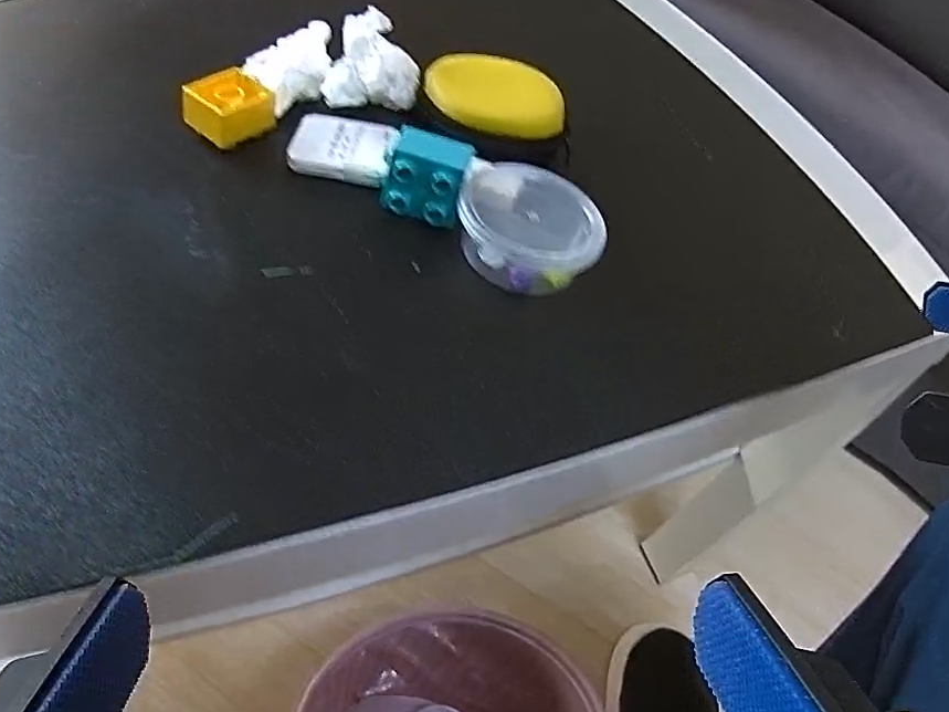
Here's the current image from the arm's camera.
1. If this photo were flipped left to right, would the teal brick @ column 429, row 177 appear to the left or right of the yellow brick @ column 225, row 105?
Left
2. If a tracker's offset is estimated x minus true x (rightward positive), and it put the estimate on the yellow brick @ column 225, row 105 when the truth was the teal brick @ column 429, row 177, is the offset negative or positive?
Negative
